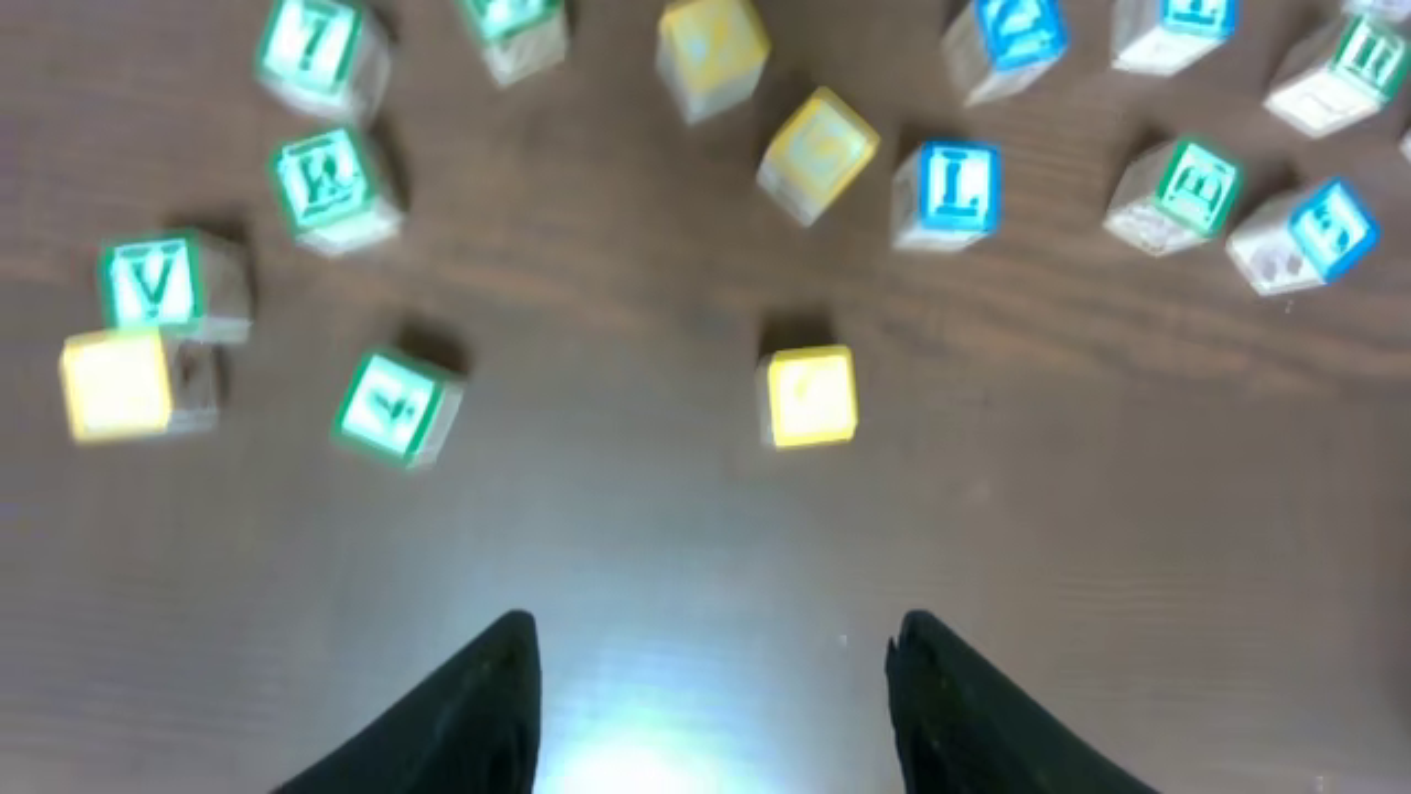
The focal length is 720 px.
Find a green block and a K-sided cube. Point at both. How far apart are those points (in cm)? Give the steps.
Green block: pixel (1202, 179), depth ~ 27.1 cm
K-sided cube: pixel (1310, 232), depth ~ 27.4 cm
Difference across the image ~ 4.8 cm
Depth difference = 27.4 - 27.1 = 0.3 cm
Total distance = sqrt(difference across the image**2 + depth difference**2) = sqrt(4.8**2 + 0.3**2) = 4.8 cm
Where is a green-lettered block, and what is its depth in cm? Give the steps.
Pixel: (393, 420)
Edge pixels: (379, 454), (420, 362)
Span in pixels = sqrt((420 - 379)**2 + (454 - 362)**2) = 101 px
Real span ~ 3.4 cm
Distance = focal length * real span / span in pixels = 720 * 3.4 / 101 = 24.2 cm
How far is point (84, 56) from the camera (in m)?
0.261
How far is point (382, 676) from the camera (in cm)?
26.8
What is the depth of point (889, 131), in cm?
29.1
